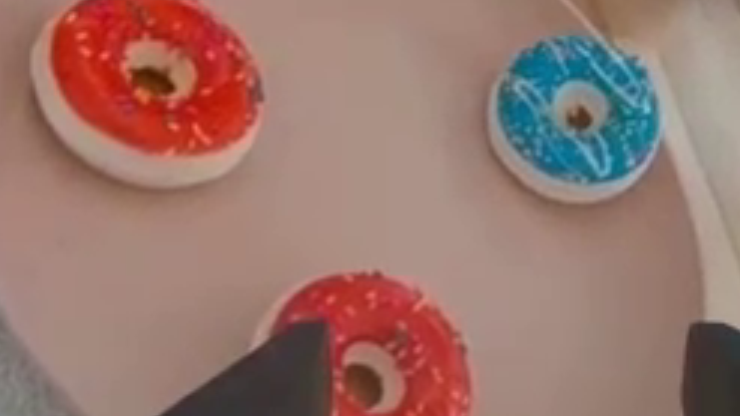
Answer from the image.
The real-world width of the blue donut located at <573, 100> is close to 0.045m.
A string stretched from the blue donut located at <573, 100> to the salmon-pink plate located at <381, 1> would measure 0.062m.
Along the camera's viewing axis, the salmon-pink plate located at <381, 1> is 0.280m out.
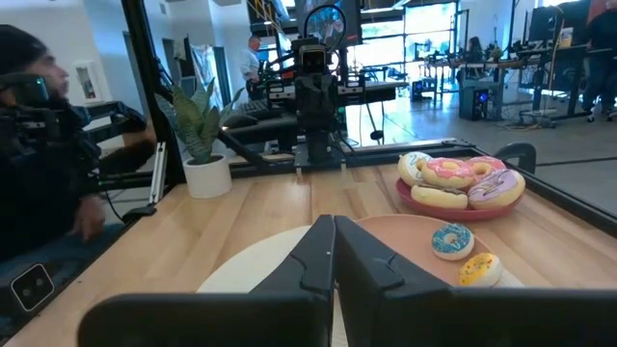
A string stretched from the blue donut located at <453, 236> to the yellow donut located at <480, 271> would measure 0.079m.
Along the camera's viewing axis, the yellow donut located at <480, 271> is 0.302m out.
